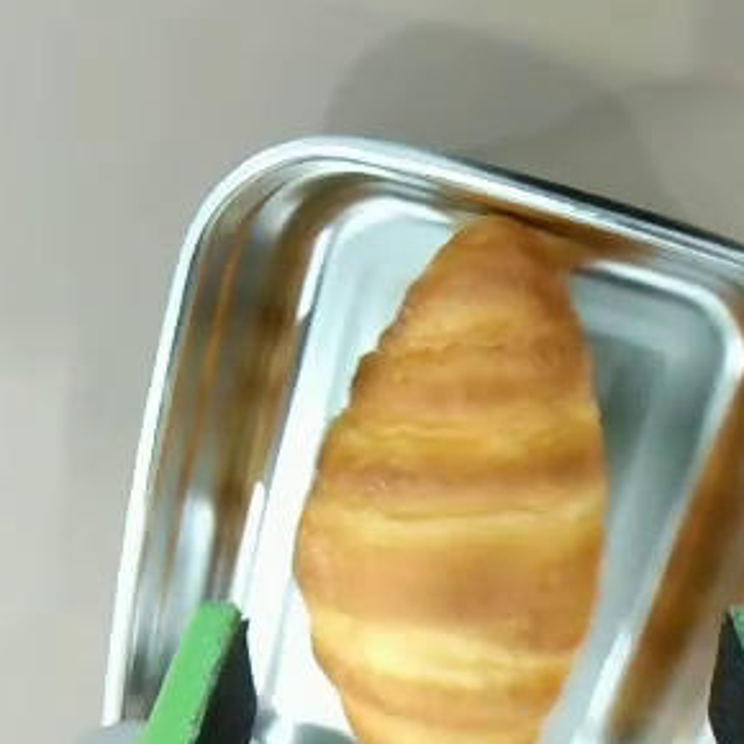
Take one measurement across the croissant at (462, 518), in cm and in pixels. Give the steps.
Real size ≈ 6.3 cm
Edge pixels: (315, 473), (600, 560)
Apparent size = √((600 − 315)² + (560 − 473)²) = 298 px
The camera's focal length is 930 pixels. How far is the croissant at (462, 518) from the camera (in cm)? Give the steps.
Distance = focal length × real size ÷ apparent size = 930 × 6.3 ÷ 298 = 19.7 cm
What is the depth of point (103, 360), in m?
0.227
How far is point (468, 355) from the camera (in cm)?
18.4
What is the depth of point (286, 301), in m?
0.210
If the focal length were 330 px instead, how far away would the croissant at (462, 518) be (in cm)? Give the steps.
Distance = focal length × real size ÷ apparent size = 330 × 6.3 ÷ 298 = 7.0 cm
